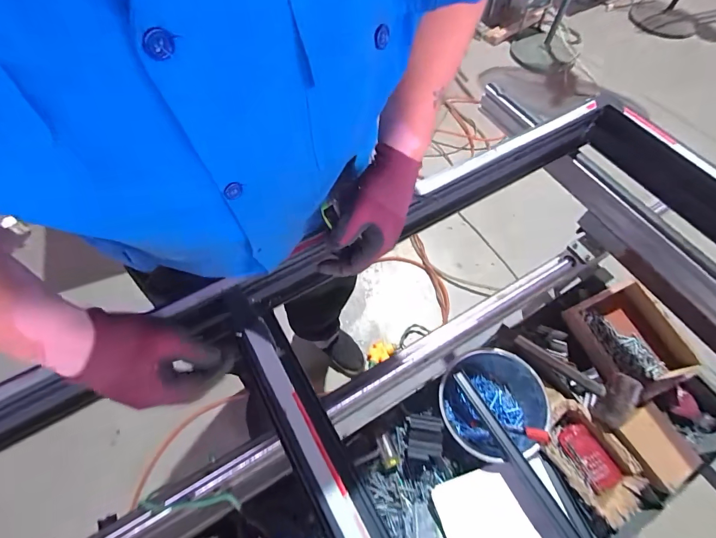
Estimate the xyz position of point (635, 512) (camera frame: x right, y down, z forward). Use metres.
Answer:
(0.521, 0.456, 0.667)

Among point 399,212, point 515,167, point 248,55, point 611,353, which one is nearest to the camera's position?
point 248,55

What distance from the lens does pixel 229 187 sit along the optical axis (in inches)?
10.86

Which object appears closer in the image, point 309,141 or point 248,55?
point 248,55

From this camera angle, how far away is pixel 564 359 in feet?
2.68

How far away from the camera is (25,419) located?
1.449 feet

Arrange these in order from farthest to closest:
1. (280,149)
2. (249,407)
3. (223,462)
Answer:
1. (249,407)
2. (223,462)
3. (280,149)

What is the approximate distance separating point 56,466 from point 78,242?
1.09 m

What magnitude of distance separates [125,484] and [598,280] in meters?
1.60

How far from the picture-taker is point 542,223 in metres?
1.57

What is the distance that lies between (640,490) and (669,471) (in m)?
0.07

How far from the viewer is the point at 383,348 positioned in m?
1.38

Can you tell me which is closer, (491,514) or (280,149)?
(280,149)

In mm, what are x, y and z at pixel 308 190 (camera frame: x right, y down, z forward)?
(-46, -73, 328)

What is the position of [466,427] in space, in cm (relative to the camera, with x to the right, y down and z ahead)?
(22.8, 33.2, 74.4)

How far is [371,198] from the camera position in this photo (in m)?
0.40

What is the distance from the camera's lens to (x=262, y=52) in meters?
0.20

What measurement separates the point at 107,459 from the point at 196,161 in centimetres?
144.9

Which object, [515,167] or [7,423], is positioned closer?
[7,423]

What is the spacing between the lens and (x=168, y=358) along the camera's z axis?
13.46 inches

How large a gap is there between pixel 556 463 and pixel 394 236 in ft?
1.91

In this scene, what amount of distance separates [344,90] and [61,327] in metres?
0.30

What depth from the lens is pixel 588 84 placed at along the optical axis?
2.17 metres
